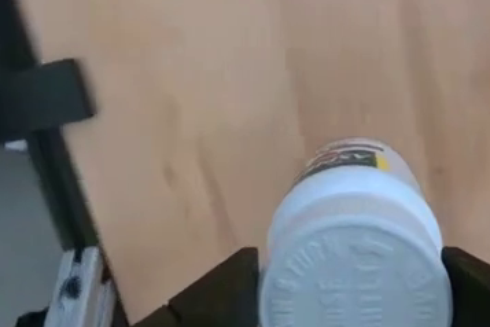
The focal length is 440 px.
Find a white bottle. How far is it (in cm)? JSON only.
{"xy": [353, 301], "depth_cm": 9.1}
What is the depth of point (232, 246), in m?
0.196
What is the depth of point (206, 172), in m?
0.189
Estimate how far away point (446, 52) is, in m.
0.166
